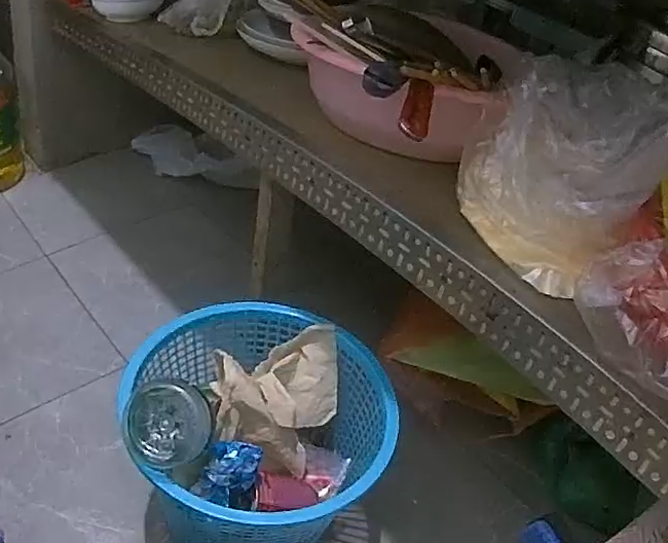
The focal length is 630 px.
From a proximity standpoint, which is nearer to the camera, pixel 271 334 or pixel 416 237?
pixel 416 237

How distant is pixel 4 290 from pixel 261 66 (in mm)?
541

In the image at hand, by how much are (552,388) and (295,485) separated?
0.830ft

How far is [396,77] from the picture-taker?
1.551ft

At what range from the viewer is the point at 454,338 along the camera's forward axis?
75.2 centimetres

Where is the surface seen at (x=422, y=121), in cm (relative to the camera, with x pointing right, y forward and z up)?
(6.9, 46.9, 11.4)

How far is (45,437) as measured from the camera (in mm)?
724

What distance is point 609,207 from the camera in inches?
17.03

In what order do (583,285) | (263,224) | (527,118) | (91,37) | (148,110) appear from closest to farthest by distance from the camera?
(583,285) < (527,118) < (263,224) < (91,37) < (148,110)

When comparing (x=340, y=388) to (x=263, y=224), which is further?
(x=263, y=224)

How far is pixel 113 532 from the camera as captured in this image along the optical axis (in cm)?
64.7

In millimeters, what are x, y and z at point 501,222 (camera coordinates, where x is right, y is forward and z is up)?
(137, 506, 42)

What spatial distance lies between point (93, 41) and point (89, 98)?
31.3 cm

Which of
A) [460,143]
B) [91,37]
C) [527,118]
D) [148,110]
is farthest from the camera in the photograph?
[148,110]

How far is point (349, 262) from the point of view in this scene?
1.075m

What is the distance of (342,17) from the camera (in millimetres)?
673

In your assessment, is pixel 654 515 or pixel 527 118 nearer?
pixel 527 118

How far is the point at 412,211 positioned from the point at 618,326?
0.218 m

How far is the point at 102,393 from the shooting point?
795mm

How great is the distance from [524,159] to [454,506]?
18.43 inches

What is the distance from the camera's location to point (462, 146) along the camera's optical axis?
595 millimetres

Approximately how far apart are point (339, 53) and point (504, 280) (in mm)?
256

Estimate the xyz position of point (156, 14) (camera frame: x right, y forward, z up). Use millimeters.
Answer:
(-264, 907, 410)
